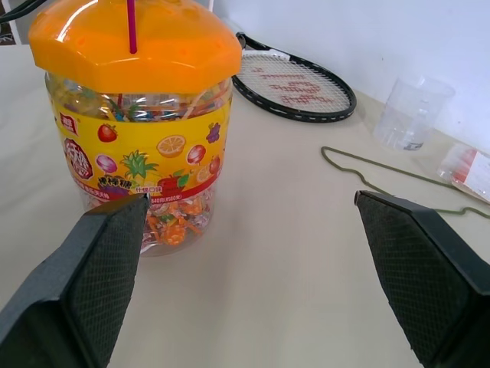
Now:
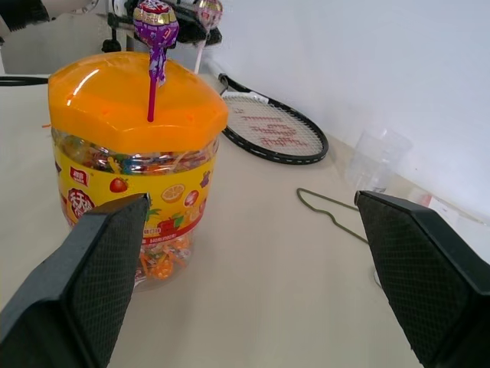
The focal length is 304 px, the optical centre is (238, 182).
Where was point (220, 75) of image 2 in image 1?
[238, 34]
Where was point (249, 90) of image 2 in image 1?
[269, 48]
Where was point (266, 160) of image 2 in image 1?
[287, 119]
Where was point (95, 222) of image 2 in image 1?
on the gripper
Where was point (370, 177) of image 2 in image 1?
[404, 132]
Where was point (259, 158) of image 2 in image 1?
[279, 117]
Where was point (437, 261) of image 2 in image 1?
on the gripper
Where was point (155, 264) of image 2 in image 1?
[163, 228]
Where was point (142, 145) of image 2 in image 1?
[126, 83]
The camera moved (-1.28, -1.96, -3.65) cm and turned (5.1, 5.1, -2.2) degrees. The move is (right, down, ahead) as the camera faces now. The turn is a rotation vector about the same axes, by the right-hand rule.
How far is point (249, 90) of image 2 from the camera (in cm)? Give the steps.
In image 1: (269, 48)
Lens distortion: small
Without the rotation = (269, 48) rotated by (-5.1, -5.1, 2.2) degrees = (246, 81)
Shift in y = 81 - 90 = -9 px, too small to triangulate
Depth by eye ≈ 92.1 cm
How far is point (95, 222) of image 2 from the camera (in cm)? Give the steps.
In image 1: it moves with the camera, so can't triangulate
Depth by eye ≈ 7.3 cm
